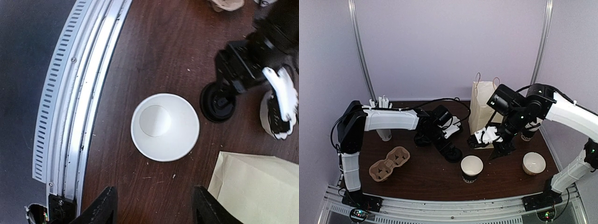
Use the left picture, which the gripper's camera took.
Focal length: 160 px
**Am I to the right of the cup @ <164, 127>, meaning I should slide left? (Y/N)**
N.

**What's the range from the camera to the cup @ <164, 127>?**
29.6 centimetres.

